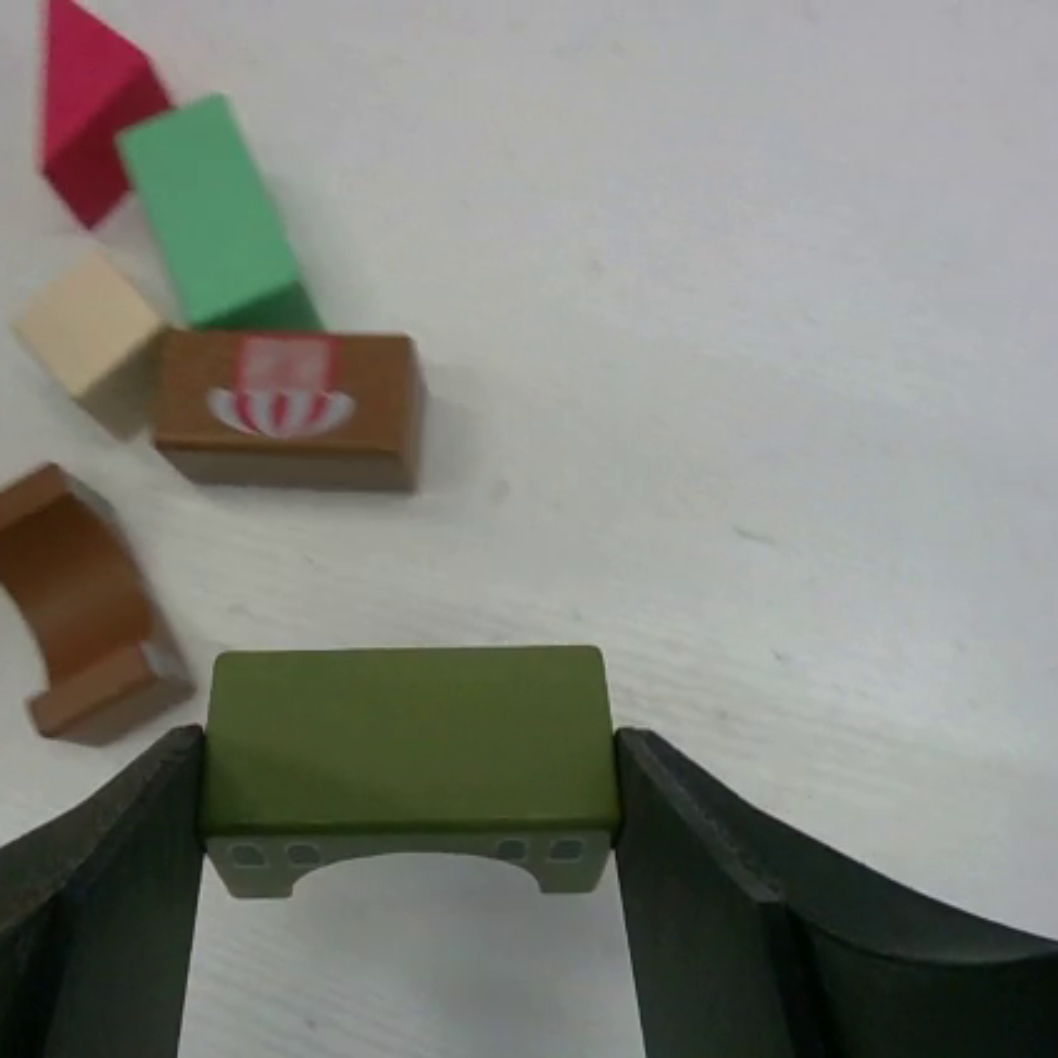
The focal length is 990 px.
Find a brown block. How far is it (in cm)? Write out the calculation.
Location: (283, 411)
Edge pixels: (156, 406), (421, 413)
Size in the image = sqrt((421 - 156)^2 + (413 - 406)^2) = 265 px
Real size: about 6.1 cm
Distance from the camera = focal length * real size / size in the image = 990 * 6.1 / 265 = 22.8 cm
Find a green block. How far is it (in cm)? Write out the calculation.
Location: (188, 161)
Edge pixels: (163, 252), (274, 208)
Size in the image = sqrt((274 - 163)^2 + (252 - 208)^2) = 119 px
Real size: about 2.9 cm
Distance from the camera = focal length * real size / size in the image = 990 * 2.9 / 119 = 24.1 cm
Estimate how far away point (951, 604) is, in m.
0.225
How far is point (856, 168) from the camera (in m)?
0.248
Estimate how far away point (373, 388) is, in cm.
22.1
